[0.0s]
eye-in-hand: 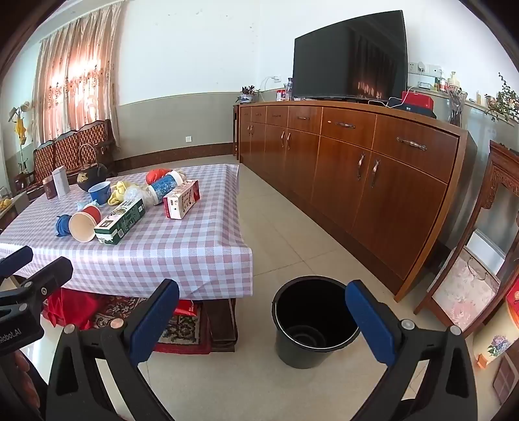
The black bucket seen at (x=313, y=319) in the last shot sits 62.0 cm from the camera.
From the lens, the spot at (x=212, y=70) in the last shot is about 213.6 cm away.
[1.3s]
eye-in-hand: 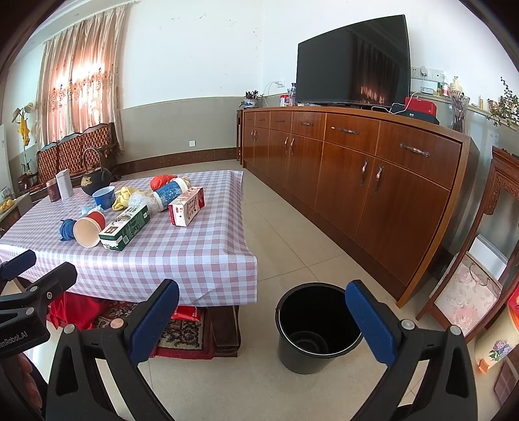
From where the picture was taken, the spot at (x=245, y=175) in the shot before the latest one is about 205.5 cm away.
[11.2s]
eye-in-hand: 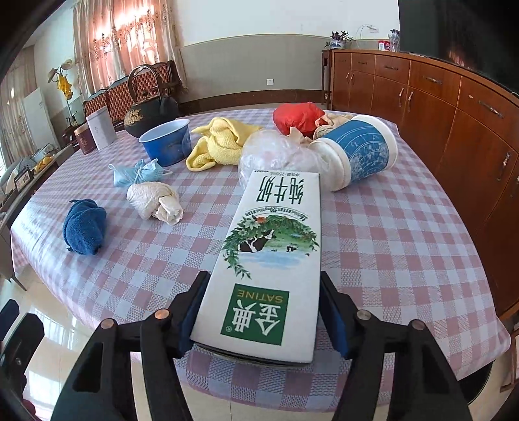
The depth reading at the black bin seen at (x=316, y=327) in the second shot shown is 61.4 cm.
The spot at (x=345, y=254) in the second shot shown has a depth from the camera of 105.2 cm.
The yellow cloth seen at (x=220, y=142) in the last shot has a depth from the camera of 21.1 cm.
